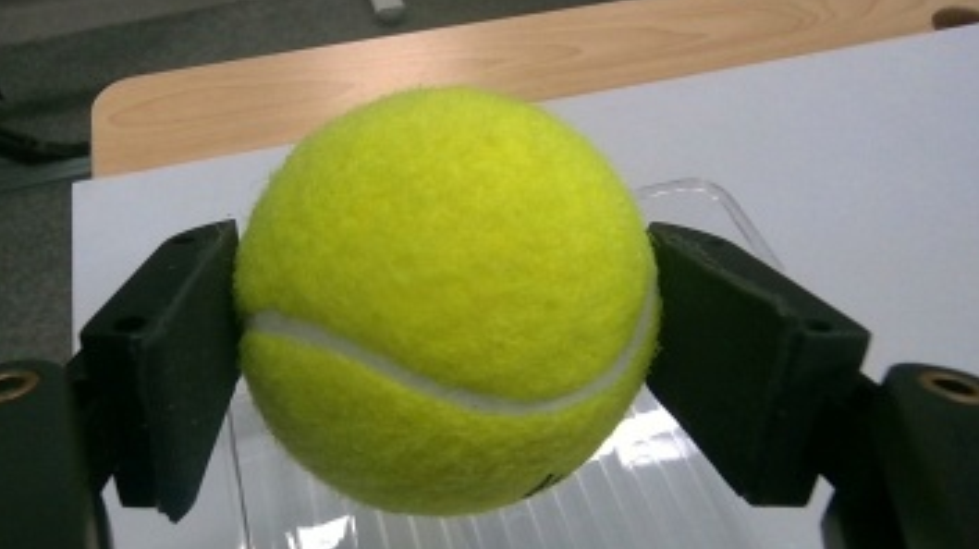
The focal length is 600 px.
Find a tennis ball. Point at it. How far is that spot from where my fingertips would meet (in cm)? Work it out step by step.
Where the fingertips would meet: pixel (428, 290), depth ≈ 10.8 cm
Tennis ball: pixel (445, 264), depth ≈ 7.7 cm
Forward = object depth - fingertip depth = 7.7 - 10.8 = -3.1 cm
Right of the fingertips ≈ 0.1 cm
Down from the fingertips ≈ -0.2 cm
Total distance = √(forward² + right² + down²) = √((-3.1)² + 0.1² + (-0.2)²) = 3.1 cm
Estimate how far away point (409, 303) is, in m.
0.078
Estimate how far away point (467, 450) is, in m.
0.082
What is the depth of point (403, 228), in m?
0.078
